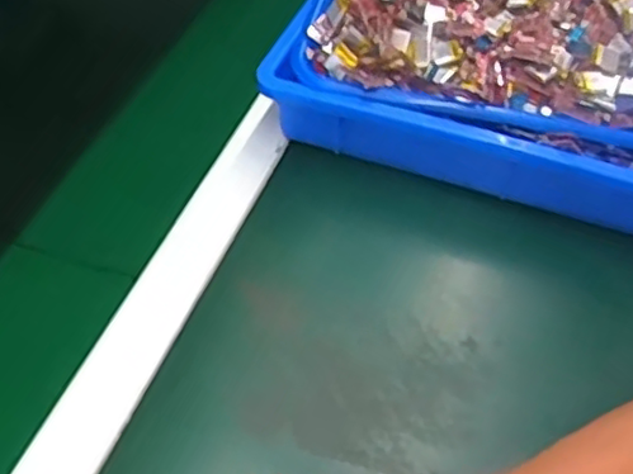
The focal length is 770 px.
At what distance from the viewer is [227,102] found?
1831 mm

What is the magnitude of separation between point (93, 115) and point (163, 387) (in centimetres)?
133.7

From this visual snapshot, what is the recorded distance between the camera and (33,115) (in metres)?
1.57

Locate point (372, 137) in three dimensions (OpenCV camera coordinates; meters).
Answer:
(0.039, -0.069, 0.533)

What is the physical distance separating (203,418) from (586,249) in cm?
27.9

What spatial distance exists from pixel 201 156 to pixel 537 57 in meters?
1.34

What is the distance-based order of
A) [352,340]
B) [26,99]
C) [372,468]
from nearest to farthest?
1. [372,468]
2. [352,340]
3. [26,99]

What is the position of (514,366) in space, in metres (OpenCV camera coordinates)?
(0.122, 0.080, 0.468)

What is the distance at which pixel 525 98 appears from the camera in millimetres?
518

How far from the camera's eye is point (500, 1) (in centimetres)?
58.0

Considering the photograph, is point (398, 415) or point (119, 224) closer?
point (398, 415)

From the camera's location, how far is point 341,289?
1.642ft

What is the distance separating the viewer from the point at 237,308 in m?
0.49

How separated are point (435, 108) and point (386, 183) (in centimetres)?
7.6

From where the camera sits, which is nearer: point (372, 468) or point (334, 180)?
point (372, 468)

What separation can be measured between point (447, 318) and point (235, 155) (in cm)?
20.6

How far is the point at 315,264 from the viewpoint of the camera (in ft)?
1.69

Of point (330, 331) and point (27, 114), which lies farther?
point (27, 114)

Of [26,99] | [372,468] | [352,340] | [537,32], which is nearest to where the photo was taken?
[372,468]

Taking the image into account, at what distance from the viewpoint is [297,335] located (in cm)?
47.6

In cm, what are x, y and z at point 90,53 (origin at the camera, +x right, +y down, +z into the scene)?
(-52.1, -42.5, 182.1)

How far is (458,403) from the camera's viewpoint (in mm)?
446

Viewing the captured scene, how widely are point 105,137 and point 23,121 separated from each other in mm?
188
